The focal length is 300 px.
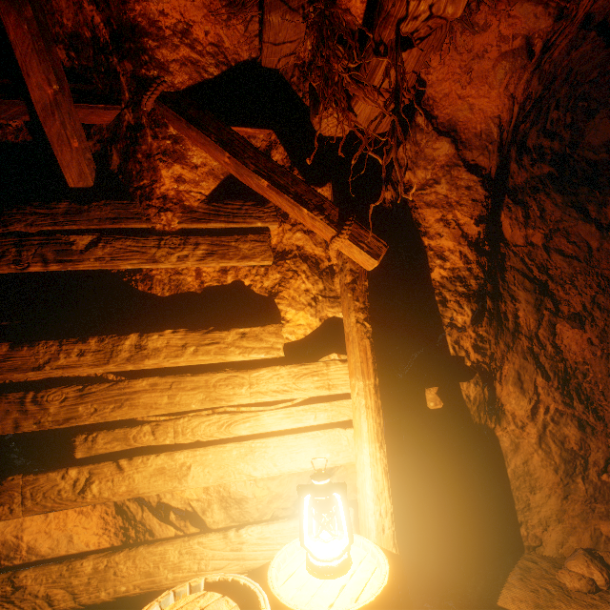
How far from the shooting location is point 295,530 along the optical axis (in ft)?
6.63

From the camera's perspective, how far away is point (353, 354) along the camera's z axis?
81.7 inches

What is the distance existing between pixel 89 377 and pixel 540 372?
4.08 metres

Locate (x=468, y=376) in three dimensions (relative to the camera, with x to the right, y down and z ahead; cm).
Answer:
(147, 65, 274)

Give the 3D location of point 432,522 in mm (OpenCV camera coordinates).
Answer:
(1122, 1920, 2689)

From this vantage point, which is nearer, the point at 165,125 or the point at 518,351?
the point at 165,125

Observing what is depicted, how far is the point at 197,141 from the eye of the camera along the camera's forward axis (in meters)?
2.05

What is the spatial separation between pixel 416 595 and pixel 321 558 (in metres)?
1.85

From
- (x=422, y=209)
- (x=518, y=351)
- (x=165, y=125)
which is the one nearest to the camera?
(x=165, y=125)

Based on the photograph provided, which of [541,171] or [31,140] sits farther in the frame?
[541,171]

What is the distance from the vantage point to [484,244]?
2.84 m

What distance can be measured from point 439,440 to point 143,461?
2388 millimetres

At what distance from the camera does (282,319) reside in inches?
92.3

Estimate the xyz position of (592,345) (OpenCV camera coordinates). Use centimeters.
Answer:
(292, 41, 310)

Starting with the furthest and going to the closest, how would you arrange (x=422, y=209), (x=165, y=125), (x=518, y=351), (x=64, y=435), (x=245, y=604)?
(x=518, y=351) > (x=422, y=209) > (x=64, y=435) > (x=165, y=125) > (x=245, y=604)

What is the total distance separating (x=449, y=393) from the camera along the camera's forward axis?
8.96ft

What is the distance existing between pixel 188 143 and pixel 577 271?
12.5 feet

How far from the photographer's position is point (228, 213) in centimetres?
233

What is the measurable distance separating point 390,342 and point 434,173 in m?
1.58

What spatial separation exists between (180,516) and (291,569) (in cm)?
122

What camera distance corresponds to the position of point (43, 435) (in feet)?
7.45

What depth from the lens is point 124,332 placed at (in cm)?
229

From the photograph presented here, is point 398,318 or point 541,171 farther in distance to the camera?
point 541,171
